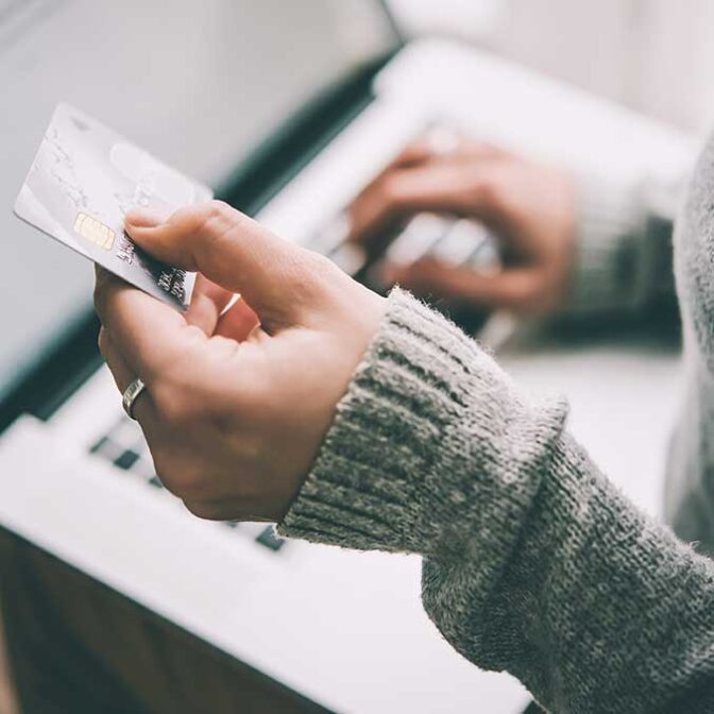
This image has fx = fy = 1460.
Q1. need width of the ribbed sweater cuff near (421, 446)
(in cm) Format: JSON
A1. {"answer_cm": 8.4}

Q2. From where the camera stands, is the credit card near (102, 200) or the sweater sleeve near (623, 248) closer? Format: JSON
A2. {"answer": "credit card"}

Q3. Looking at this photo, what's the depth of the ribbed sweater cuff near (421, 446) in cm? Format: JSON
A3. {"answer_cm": 52.4}

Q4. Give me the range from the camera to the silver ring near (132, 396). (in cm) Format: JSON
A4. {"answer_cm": 53.2}

